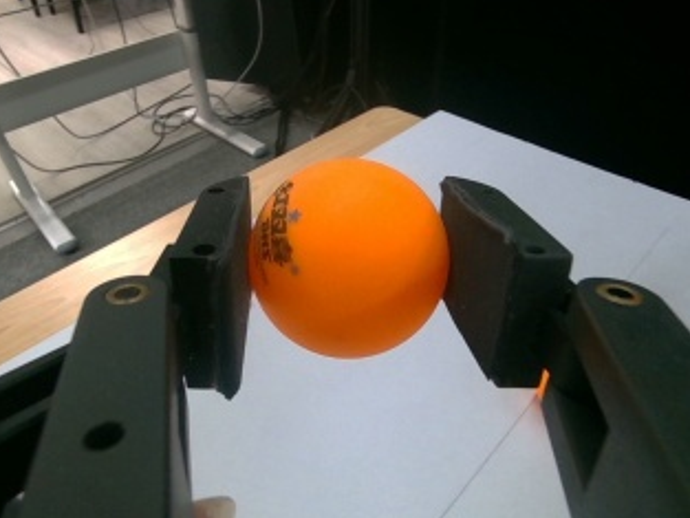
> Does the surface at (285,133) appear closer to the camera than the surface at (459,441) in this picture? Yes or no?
no
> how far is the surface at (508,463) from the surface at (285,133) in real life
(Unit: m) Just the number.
1.9
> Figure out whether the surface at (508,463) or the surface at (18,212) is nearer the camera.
surface at (508,463)
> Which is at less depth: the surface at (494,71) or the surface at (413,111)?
surface at (494,71)
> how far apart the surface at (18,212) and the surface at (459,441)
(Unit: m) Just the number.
1.9
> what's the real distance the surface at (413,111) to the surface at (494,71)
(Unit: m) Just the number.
0.3
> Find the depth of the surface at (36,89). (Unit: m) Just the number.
1.5
